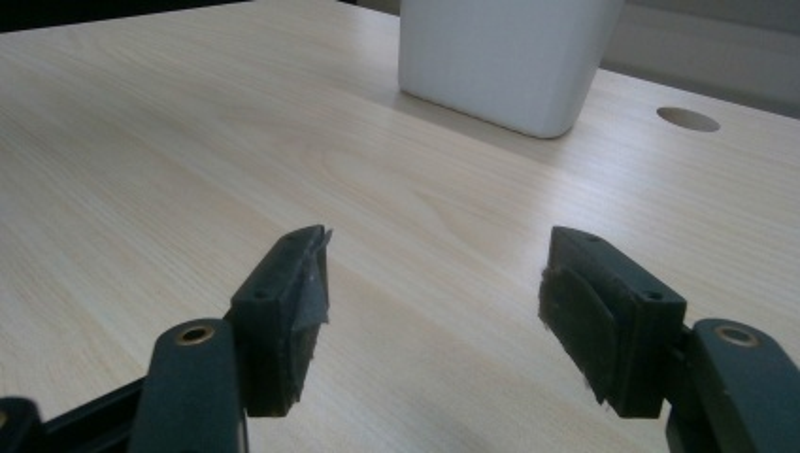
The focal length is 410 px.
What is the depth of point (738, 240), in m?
0.217
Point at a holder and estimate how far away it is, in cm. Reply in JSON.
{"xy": [504, 57], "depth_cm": 27.3}
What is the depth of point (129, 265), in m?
0.174
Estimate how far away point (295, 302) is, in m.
0.072
